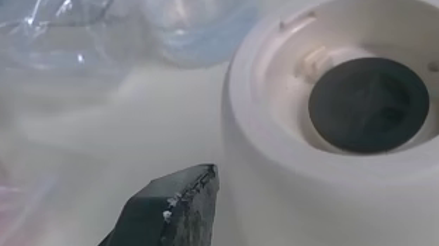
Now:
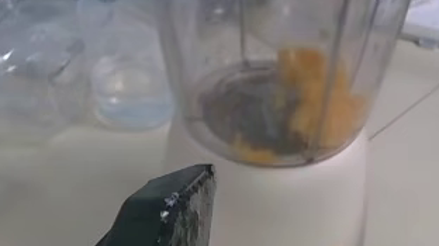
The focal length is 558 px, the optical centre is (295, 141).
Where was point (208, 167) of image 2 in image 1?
on the gripper
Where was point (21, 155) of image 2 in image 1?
[86, 119]
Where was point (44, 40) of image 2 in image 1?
out of view
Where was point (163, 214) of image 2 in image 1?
on the gripper
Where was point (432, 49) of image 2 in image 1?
out of view
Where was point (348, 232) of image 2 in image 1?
out of view
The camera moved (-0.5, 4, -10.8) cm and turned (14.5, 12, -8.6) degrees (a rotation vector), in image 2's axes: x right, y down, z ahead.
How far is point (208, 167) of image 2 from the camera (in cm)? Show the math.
In image 1: it moves with the camera, so can't triangulate
Depth by eye ≈ 10.2 cm
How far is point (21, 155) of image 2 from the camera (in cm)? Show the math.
In image 1: (86, 119)
Lens distortion: small
With the camera's turn undone = (86, 119) rotated by (-14.5, -12, 8.6) degrees = (-71, 222)
Parallax in x = -71 - 21 = -92 px
Pixels from centre = -71 - 295 = -366 px
Depth = (focal length · move right - pixels from centre · move ahead) / parallax = (558 · (-0.5) - (-366) · (-10.8)) / (-92) = (-279 - 3952.8) / (-92) = -4231.8 / (-92) = 46.0 cm
